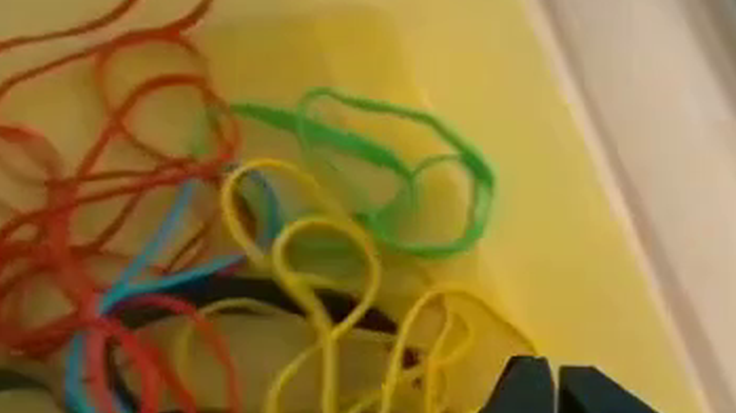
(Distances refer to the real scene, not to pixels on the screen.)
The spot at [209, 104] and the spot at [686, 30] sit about 18.9 centimetres from each other.
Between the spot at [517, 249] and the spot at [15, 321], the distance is 14.5 centimetres.
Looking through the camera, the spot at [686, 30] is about 27.1 centimetres away.
